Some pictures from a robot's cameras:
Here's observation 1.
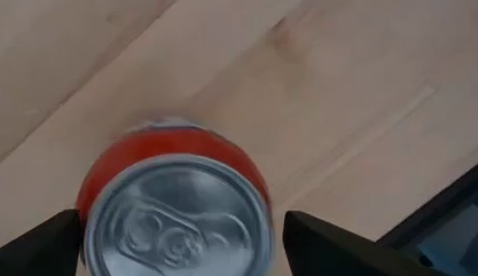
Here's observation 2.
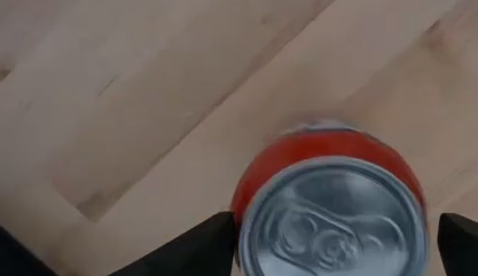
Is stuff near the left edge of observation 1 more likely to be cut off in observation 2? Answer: No
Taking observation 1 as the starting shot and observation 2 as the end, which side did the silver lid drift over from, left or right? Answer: Left
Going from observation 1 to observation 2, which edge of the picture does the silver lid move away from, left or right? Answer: Left
